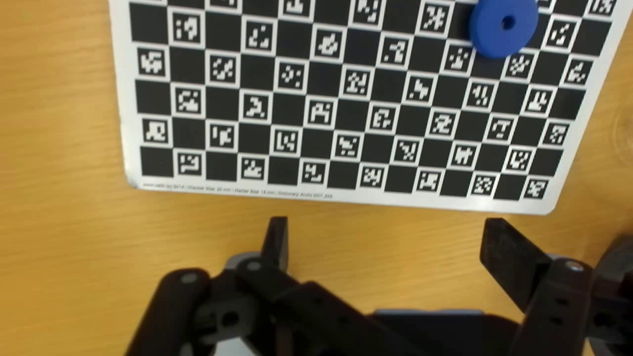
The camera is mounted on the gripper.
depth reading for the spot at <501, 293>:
29.6cm
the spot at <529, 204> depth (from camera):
26.3cm
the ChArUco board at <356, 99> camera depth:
22.5cm
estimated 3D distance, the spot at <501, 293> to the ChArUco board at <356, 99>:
20.3cm
